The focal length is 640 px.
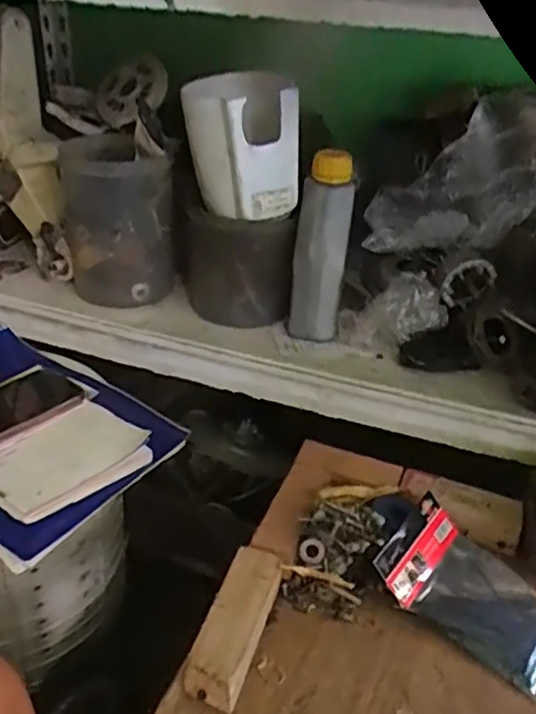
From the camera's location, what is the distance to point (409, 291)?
685 millimetres

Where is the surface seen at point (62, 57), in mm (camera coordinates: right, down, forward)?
(-338, -493, 1060)

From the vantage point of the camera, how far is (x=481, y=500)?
614 mm

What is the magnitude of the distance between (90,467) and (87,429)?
63mm

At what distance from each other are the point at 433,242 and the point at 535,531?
13.48 inches

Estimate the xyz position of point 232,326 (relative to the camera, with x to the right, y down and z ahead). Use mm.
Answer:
(-43, -37, 760)

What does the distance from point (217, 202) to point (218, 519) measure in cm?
39.1

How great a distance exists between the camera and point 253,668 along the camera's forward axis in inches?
19.10

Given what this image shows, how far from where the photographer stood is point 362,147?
890 millimetres

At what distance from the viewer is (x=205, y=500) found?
78.9 centimetres

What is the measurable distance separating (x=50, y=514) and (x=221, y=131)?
407 millimetres

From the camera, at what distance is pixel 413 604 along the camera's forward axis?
0.537m

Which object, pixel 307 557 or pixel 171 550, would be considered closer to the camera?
pixel 307 557

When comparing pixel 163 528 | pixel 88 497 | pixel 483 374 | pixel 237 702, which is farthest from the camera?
pixel 163 528

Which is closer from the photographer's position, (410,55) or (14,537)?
(14,537)

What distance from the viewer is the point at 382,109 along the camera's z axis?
860 mm

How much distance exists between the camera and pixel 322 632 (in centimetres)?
52.0

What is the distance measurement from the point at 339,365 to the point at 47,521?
339 mm

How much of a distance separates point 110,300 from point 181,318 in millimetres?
95

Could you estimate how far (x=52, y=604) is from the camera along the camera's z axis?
0.692 metres

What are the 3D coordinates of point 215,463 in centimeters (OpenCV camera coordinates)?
(-6.4, 12.9, 76.5)

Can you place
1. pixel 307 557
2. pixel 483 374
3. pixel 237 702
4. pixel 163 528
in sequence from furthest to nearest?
pixel 163 528
pixel 483 374
pixel 307 557
pixel 237 702

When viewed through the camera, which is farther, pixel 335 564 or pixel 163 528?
pixel 163 528
